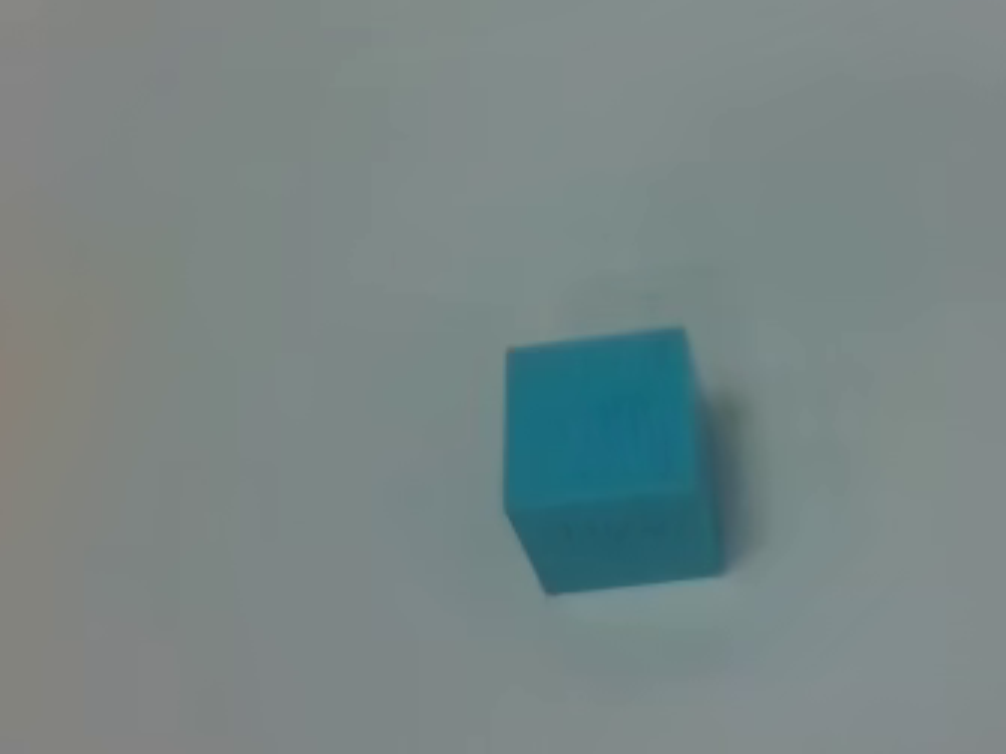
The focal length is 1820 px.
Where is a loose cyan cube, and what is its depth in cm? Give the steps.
Pixel: (615, 456)
Edge pixels: (592, 340), (623, 583)
Apparent span = sqrt((623 - 592)^2 + (583 - 340)^2) = 245 px
Real span: about 5.4 cm
Distance from the camera = focal length * real span / apparent span = 1820 * 5.4 / 245 = 40.1 cm
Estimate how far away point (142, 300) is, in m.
0.475
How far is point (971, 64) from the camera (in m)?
0.469
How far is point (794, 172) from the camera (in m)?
0.460
